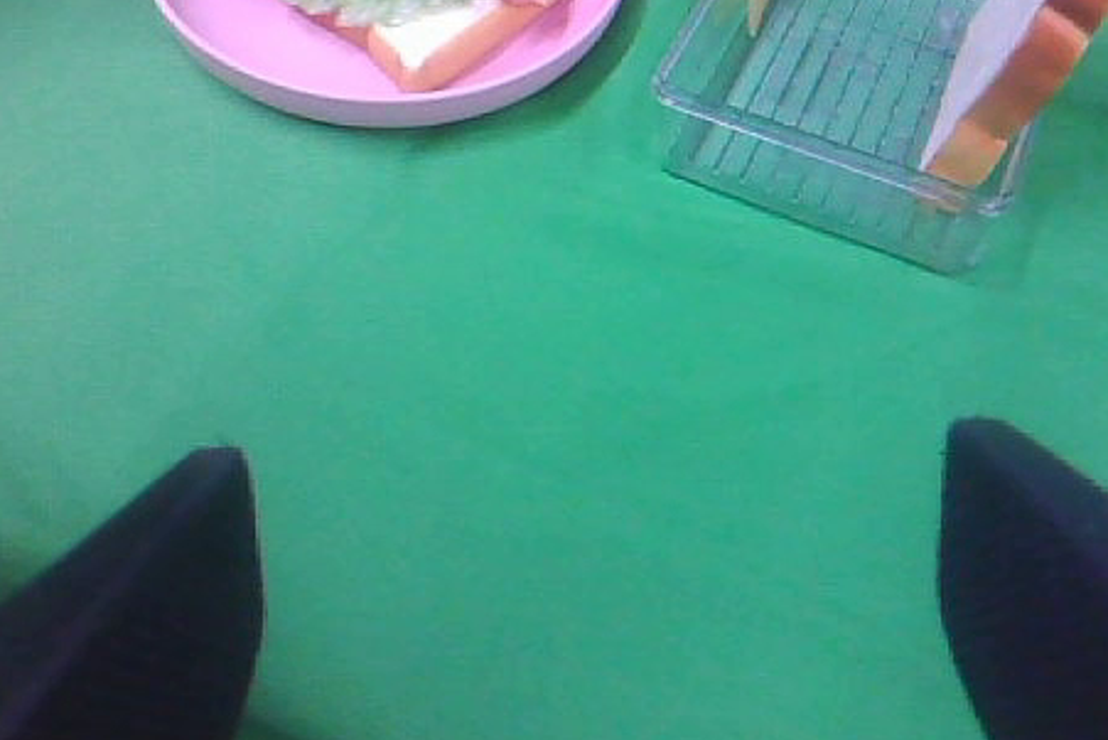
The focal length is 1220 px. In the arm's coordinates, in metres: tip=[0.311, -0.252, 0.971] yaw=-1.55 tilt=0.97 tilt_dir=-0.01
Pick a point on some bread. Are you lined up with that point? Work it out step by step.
Bread: at (1028, 35)
Spot straight below the gripper: below the image
Error right in the image: about 0.161 m
Error up in the image: about 0.231 m
Image right, in the arm's axes = (cos(yaw), sin(yaw)) = (cos(-1.55), sin(-1.55)) = (0.021, -1.000)
Image up, in the arm's axes = (-sin(yaw), cos(yaw)) = (1.000, 0.021)
Move = error right * image right + error up * image up = 0.161 * (0.021, -1.000) + 0.231 * (1.000, 0.021) = (0.234, -0.156) m
New position = tip + move = (0.311, -0.252) + (0.234, -0.156) = (0.545, -0.408) m
Distance to move = sqrt(0.234^2 + (-0.156)^2) = 0.281 m
Lined up (within 0.02 m)? 0.281 >= 0.02, so no
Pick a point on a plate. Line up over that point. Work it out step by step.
Plate: at (251, 40)
Spot straight below the gripper: below the image
Error right in the image: about -0.116 m
Error up in the image: about 0.299 m
Image right, in the arm's axes = (cos(yaw), sin(yaw)) = (cos(-1.55), sin(-1.55)) = (0.021, -1.000)
Image up, in the arm's axes = (-sin(yaw), cos(yaw)) = (1.000, 0.021)
Move = error right * image right + error up * image up = -0.116 * (0.021, -1.000) + 0.299 * (1.000, 0.021) = (0.297, 0.122) m
New position = tip + move = (0.311, -0.252) + (0.297, 0.122) = (0.608, -0.130) m
Distance to move = sqrt(0.297^2 + 0.122^2) = 0.321 m
Already lined up (within 0.02 m)? 0.321 >= 0.02, so no
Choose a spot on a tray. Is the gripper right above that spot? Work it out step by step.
Tray: at (880, 45)
Spot straight below the gripper: below the image
Error right in the image: about 0.151 m
Error up in the image: about 0.313 m
Image right, in the arm's axes = (cos(yaw), sin(yaw)) = (cos(-1.55), sin(-1.55)) = (0.021, -1.000)
Image up, in the arm's axes = (-sin(yaw), cos(yaw)) = (1.000, 0.021)
Move = error right * image right + error up * image up = 0.151 * (0.021, -1.000) + 0.313 * (1.000, 0.021) = (0.316, -0.144) m
New position = tip + move = (0.311, -0.252) + (0.316, -0.144) = (0.627, -0.396) m
Distance to move = sqrt(0.316^2 + (-0.144)^2) = 0.347 m
Lined up (within 0.02 m)? 0.347 >= 0.02, so no
